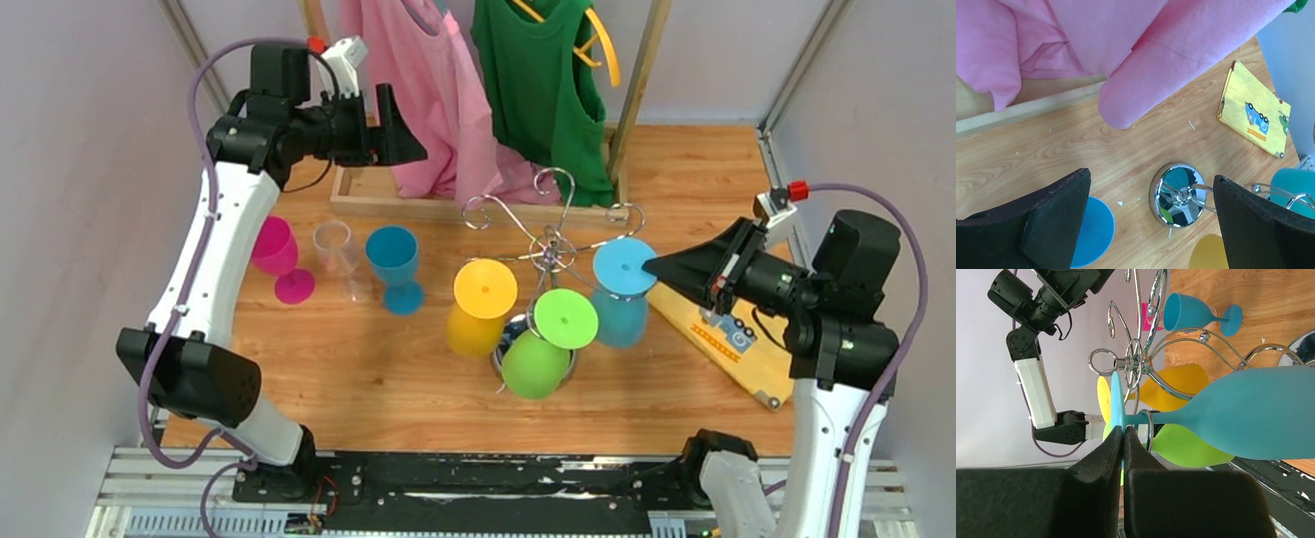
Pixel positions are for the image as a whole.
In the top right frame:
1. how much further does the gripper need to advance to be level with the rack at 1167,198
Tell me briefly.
Approximately 15.6 cm.
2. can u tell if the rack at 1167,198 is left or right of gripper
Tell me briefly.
The answer is right.
